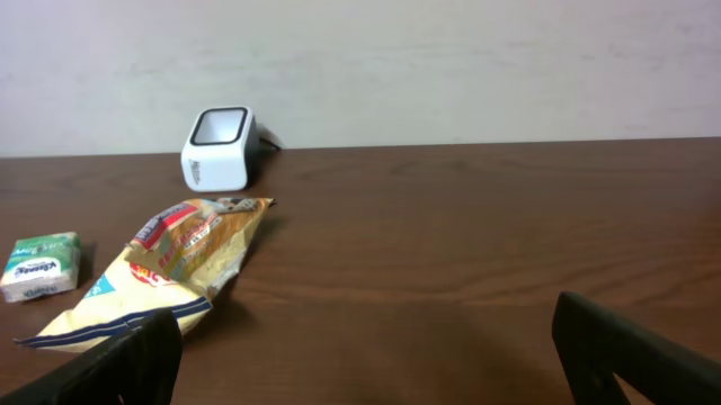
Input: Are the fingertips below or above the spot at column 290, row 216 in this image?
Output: below
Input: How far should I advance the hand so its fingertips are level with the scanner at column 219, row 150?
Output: about 39.9 cm
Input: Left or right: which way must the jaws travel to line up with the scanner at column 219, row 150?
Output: left
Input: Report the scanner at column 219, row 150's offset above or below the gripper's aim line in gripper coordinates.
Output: 6.9 cm down
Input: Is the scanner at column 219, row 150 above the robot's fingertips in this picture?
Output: yes
